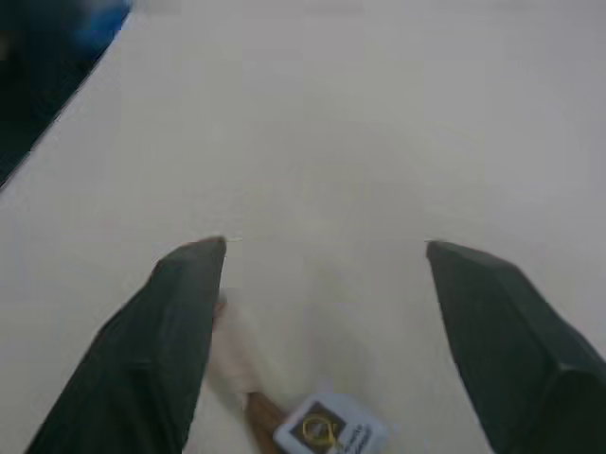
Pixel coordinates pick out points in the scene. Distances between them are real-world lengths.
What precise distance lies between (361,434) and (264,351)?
0.145 ft

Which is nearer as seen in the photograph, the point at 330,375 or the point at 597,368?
the point at 597,368

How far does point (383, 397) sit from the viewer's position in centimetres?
11.9

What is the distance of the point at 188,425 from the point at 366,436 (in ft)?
0.21

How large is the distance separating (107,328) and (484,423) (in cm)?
7.2

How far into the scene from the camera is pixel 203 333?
0.08 m

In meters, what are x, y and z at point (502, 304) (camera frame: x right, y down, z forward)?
(0.036, 0.014, 0.068)

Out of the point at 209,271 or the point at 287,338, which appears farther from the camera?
the point at 287,338

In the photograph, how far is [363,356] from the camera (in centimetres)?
12.9

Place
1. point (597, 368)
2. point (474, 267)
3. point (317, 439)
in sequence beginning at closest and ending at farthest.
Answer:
point (597, 368) → point (474, 267) → point (317, 439)

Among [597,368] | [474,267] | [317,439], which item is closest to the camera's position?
[597,368]

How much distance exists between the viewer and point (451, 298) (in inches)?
3.53

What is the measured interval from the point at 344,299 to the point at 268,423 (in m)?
0.05

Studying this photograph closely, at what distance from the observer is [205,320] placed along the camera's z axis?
8.4 cm

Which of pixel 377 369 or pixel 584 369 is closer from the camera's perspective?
pixel 584 369

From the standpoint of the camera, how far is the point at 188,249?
8.6 centimetres

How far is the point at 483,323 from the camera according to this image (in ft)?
0.24

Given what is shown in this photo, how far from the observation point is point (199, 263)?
8.0cm

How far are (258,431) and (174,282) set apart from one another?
0.258 feet

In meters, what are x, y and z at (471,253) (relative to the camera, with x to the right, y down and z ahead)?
(0.040, 0.006, 0.088)

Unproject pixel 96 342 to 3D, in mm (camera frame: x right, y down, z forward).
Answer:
(-34, 19, 61)

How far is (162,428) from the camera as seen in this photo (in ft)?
0.21

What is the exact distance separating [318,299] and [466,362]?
2.84 inches
